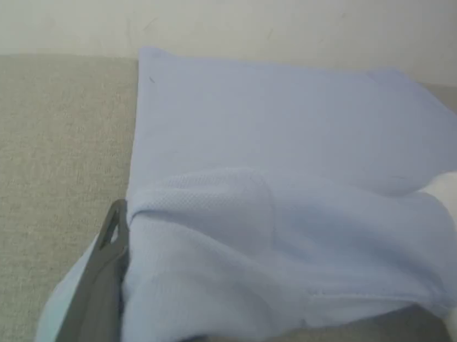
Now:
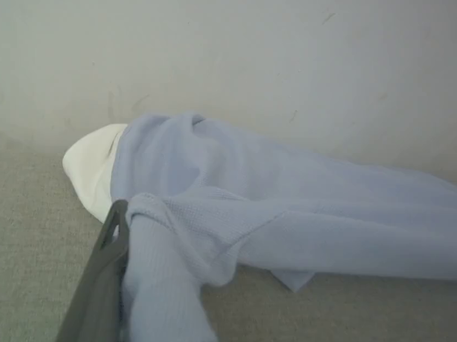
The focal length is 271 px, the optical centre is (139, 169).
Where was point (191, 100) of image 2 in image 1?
[169, 17]
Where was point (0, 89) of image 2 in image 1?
[26, 20]
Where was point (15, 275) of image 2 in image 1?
[62, 95]
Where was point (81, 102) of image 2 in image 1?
[87, 26]
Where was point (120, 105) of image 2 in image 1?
[115, 26]
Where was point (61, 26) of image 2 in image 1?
out of view
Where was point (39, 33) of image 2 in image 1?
out of view
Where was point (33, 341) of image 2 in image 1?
[76, 113]
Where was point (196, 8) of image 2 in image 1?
out of view
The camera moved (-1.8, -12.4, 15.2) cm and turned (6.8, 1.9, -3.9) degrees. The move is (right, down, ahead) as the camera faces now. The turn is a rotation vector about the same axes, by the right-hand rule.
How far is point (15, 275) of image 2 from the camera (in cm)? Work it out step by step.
Same point in image 1: (62, 95)
Lens distortion: small
Corrected for the turn = (62, 95) rotated by (-6.8, -1.9, 3.9) degrees = (58, 123)
Parallax in y = 123 - 275 = -152 px
Pixels from centre = 123 - 169 = -46 px
Depth = (focal length * move down - pixels from centre * move ahead) / parallax = (271 * (-12.4) - (-46) * 15.2) / (-152) = (-3360.4 - (-699.2)) / (-152) = -2661.2 / (-152) = 17.5 cm
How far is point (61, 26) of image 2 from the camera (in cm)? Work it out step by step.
Same point in image 1: out of view, so can't triangulate
Estimated depth: about 31.2 cm
